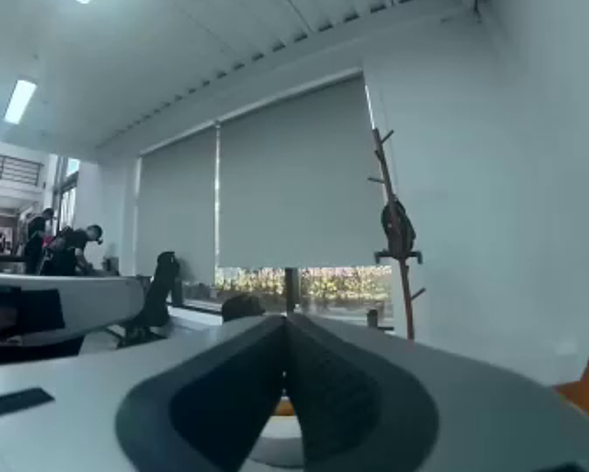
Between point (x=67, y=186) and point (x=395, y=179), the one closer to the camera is point (x=395, y=179).
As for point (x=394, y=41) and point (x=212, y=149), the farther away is point (x=212, y=149).
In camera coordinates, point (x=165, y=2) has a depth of 1.35 meters.
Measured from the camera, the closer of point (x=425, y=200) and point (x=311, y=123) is point (x=425, y=200).
